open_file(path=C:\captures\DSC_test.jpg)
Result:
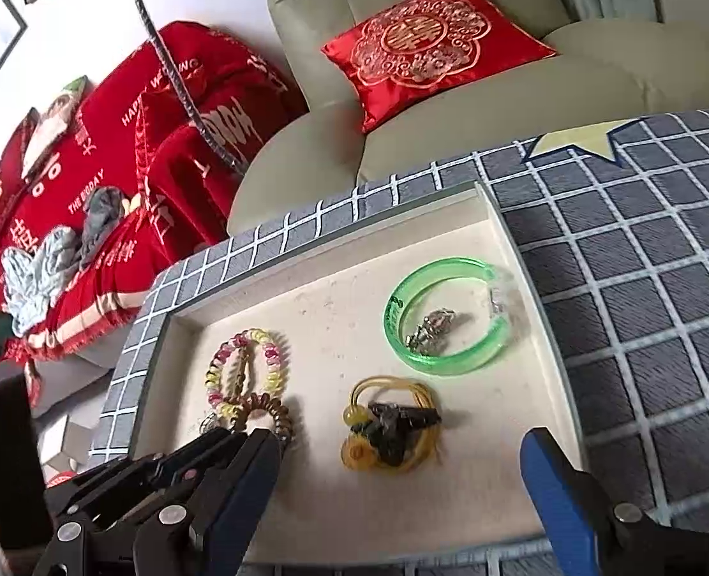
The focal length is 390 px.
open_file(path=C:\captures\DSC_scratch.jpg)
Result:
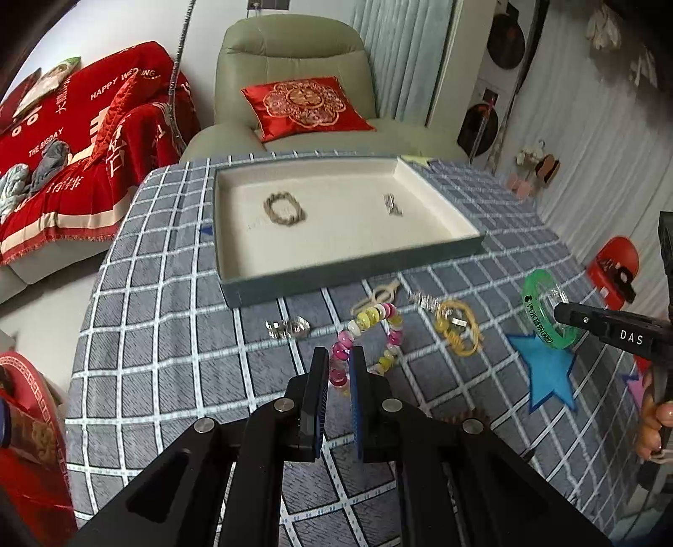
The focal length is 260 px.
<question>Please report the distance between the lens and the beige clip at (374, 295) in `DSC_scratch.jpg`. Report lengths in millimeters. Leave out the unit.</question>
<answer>231</answer>
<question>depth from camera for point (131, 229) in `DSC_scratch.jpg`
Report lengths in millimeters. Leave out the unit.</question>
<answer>244</answer>
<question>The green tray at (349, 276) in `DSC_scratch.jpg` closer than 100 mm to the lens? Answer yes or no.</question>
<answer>no</answer>
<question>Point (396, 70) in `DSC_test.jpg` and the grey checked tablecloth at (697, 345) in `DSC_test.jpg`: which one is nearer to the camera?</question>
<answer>grey checked tablecloth at (697, 345) in `DSC_test.jpg`</answer>
